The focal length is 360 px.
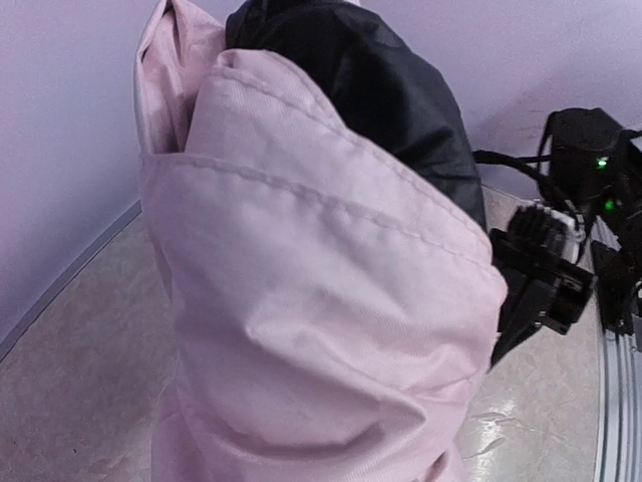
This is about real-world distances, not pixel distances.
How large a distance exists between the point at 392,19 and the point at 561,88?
0.33 meters

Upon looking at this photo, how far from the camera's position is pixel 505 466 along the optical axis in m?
0.28

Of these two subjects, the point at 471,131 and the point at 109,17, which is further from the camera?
the point at 471,131

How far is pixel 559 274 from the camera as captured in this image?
0.723 feet

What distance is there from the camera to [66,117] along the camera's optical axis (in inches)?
13.54

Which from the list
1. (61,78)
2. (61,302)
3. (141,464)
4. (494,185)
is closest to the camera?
(141,464)

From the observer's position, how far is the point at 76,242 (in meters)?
0.43

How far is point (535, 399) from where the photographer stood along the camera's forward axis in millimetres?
340

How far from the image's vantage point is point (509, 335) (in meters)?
0.23

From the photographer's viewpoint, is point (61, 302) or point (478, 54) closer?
point (61, 302)

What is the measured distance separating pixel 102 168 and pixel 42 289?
0.20 m

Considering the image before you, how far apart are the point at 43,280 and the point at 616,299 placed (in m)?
0.87

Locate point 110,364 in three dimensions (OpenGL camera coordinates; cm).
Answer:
(-23.3, -13.5, -32.8)

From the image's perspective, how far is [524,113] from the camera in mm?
562

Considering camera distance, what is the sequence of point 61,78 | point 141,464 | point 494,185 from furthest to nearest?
point 494,185 → point 61,78 → point 141,464

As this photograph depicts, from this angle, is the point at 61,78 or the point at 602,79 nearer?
the point at 61,78

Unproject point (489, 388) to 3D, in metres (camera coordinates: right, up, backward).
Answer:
(0.191, -0.167, -0.351)

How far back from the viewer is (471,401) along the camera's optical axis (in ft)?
1.11

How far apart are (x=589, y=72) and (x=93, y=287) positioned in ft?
2.76

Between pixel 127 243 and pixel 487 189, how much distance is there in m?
0.62

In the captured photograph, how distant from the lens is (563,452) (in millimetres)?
290

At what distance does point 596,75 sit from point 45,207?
34.45 inches

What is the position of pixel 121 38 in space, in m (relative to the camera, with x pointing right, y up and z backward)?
(-0.267, 0.270, -0.366)
